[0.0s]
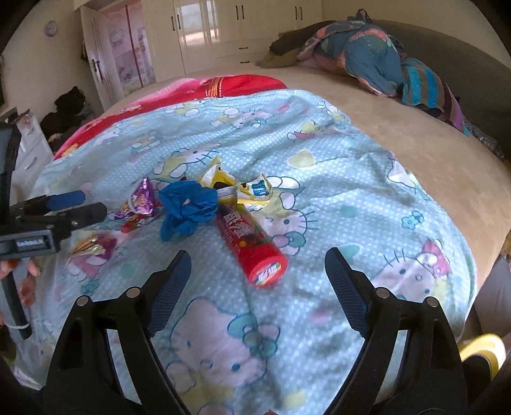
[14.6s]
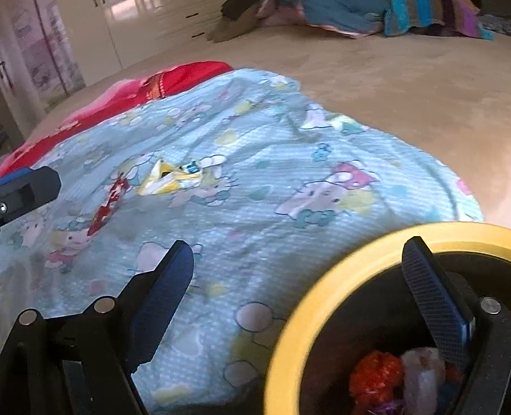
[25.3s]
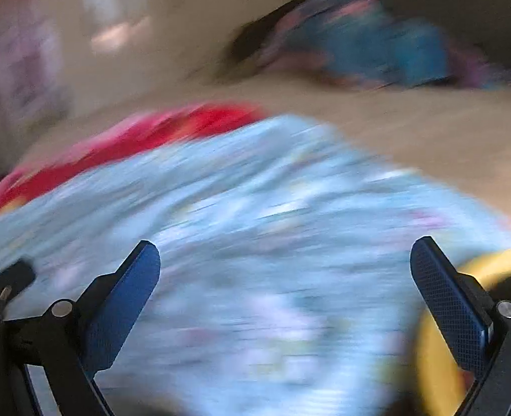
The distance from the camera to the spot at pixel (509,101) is 71.9 centimeters.
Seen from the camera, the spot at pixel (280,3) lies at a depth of 268.0 centimeters.
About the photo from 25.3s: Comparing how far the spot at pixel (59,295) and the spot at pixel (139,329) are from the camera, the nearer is the spot at pixel (139,329).
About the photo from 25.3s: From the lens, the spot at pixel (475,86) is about 85.5 centimeters away.
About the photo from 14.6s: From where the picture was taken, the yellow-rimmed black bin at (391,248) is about 22.8 centimeters away.
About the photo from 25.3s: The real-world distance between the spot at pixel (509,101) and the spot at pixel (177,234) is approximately 105.3 centimeters.
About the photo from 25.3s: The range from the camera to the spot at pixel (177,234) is 45.7 centimeters.
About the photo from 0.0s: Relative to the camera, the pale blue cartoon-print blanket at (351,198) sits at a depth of 20.8 centimeters.
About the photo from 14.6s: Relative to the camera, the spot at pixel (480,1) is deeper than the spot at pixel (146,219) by 45.5 centimeters.
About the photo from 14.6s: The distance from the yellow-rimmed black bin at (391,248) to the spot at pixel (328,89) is 47.4 centimeters.
